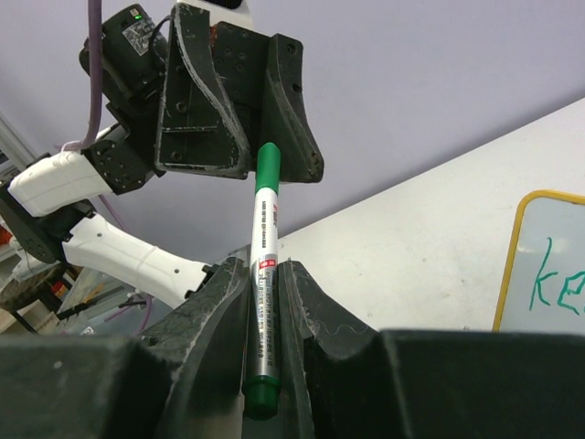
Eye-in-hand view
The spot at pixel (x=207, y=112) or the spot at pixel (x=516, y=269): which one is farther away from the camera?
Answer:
the spot at pixel (x=516, y=269)
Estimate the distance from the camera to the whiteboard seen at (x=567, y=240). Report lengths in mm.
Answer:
309 mm
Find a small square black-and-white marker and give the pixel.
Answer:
not in view
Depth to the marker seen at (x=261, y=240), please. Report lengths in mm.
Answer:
150 mm
